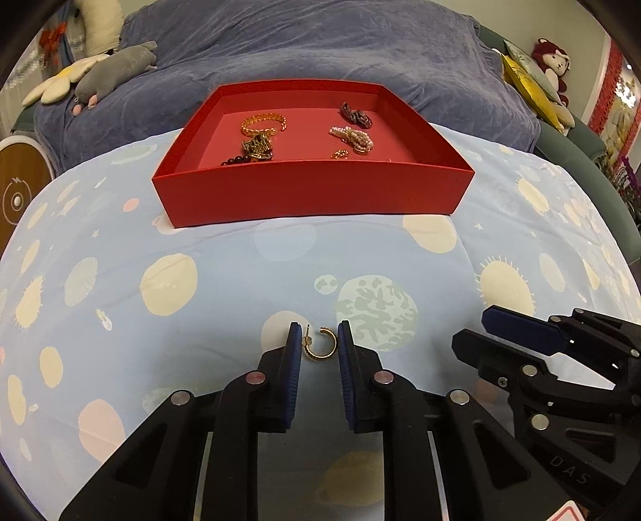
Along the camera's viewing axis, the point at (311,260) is 16.3cm out.
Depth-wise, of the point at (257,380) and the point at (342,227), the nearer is the point at (257,380).
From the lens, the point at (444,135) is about 30.1cm away.
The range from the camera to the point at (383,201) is 18.1cm.
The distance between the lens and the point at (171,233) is 16.8cm.
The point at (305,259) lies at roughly 16.3cm from the camera.
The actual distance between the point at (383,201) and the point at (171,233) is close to 16.7cm.
